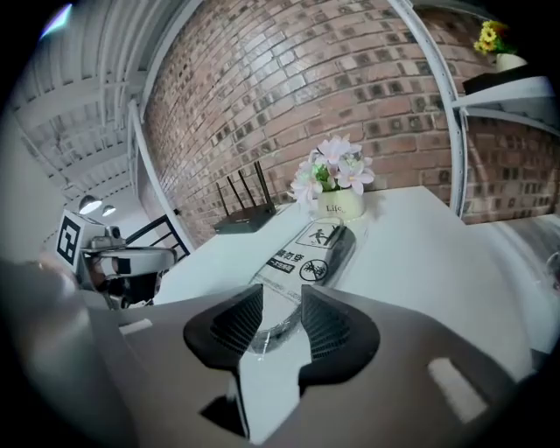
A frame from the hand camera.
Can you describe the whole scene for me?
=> A black two-fingered gripper is held over a white table, close to a package in clear plastic with black-and-white labels. Behind it are a black router with upright antennas and a pot of pale pink and white flowers, set against a brick wall. Other robotic-looking equipment is on the left, and a shelf with a yellow-flowered plant is at the upper right.
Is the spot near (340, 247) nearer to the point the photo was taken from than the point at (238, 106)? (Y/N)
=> Y
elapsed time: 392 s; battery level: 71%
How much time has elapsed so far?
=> 392 seconds have elapsed so far.
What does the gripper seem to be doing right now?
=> It seems to be reaching for or gripping the clear plastic-wrapped package on the white table.
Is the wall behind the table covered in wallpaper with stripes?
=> No, it's brick.
